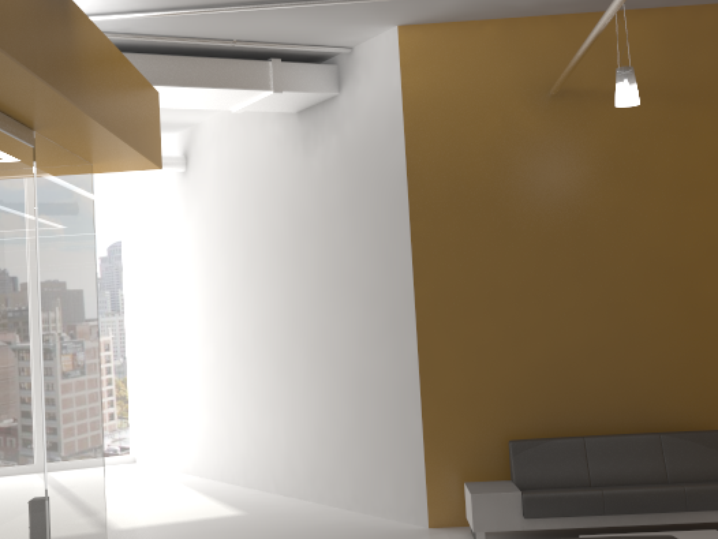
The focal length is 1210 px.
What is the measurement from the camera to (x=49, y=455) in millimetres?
8366

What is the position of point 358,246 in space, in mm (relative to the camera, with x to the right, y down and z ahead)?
(-10, -226, 11717)

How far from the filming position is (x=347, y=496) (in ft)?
39.5

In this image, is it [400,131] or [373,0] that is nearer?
[373,0]

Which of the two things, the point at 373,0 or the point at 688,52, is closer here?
the point at 373,0

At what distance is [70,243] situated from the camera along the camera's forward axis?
30.3 ft

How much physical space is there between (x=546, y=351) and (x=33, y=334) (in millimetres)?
4695

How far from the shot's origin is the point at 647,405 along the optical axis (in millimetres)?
10763

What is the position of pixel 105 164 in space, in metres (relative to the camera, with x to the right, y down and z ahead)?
(-2.15, -0.89, 10.18)

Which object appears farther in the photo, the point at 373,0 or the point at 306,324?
the point at 306,324

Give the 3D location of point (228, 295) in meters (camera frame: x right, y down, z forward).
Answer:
(-1.58, 0.31, 14.55)

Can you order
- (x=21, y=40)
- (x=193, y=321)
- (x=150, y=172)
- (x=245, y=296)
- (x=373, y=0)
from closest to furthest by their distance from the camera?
(x=21, y=40) → (x=373, y=0) → (x=245, y=296) → (x=193, y=321) → (x=150, y=172)

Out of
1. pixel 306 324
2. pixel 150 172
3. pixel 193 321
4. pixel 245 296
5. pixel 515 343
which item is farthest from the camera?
pixel 150 172

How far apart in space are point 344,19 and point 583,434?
13.8 ft

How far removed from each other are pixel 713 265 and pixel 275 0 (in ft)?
14.7

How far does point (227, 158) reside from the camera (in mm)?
14493

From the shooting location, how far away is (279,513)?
1203 cm

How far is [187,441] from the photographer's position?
52.1 ft

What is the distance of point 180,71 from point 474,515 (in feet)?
15.7

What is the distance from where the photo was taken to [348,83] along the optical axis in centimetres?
1180

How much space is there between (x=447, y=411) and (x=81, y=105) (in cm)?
461

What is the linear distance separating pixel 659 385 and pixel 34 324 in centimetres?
552

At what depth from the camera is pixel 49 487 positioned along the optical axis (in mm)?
8325
